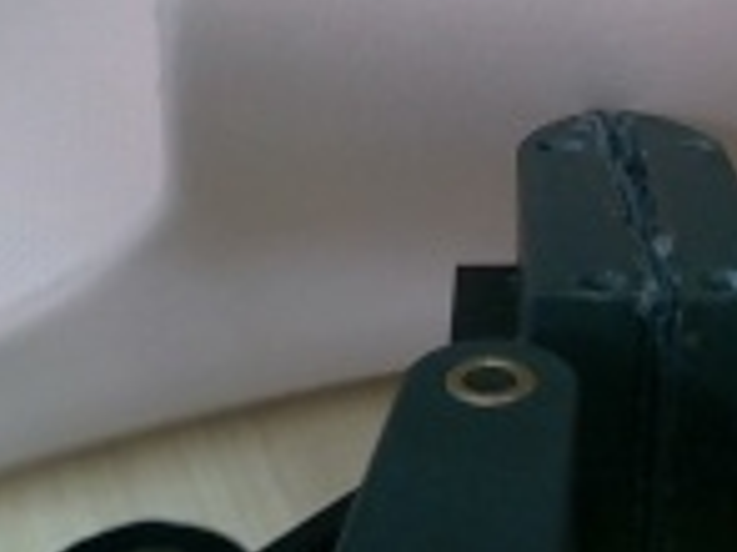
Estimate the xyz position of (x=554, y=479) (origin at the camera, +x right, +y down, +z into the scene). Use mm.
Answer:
(11, 11, 63)

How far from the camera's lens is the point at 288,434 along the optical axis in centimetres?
15.8

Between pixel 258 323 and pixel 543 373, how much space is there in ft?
0.223

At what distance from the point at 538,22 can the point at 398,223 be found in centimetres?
2.9

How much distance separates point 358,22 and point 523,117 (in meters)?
0.017

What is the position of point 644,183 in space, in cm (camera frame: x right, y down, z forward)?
(2.3, -0.8, 8.8)

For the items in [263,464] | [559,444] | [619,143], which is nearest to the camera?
[559,444]

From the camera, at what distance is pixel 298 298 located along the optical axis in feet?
0.424

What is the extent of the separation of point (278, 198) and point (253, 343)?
0.034 meters

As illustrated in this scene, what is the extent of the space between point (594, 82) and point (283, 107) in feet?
0.092

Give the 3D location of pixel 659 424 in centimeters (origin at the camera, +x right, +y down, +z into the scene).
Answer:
(2.1, 1.0, 7.6)

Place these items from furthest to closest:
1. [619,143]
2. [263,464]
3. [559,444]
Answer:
[263,464], [619,143], [559,444]

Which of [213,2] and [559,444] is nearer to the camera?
[559,444]

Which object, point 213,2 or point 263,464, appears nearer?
point 213,2

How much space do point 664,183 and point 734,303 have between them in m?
0.017

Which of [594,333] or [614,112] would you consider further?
[614,112]

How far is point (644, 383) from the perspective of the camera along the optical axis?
76mm

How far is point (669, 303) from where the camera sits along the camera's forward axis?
7.5cm

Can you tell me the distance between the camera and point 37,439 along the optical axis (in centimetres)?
16.8

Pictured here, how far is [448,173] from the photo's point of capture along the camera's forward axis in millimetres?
105

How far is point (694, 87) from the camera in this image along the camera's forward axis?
95 millimetres

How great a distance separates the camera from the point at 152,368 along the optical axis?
0.487 feet

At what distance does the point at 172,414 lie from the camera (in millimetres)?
162
